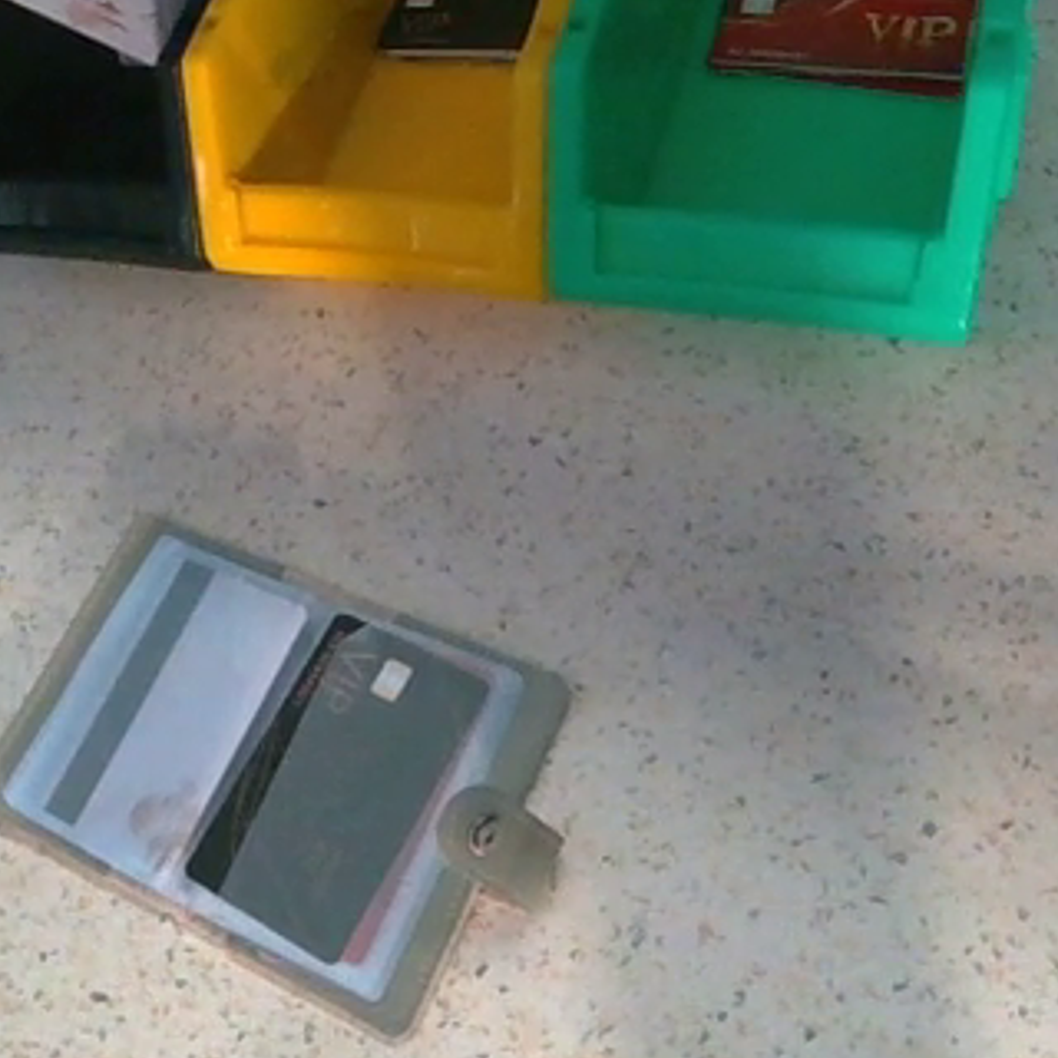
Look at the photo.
Put a dot at the midpoint of the pale card seen at (153, 712) and the dark card seen at (342, 785): is the dark card seen at (342, 785) to the dot's right or left?

Right

Suppose the pale card seen at (153, 712) is moved to where the dark card seen at (342, 785) now sits. Which way does it go in the image, left or right?

Right

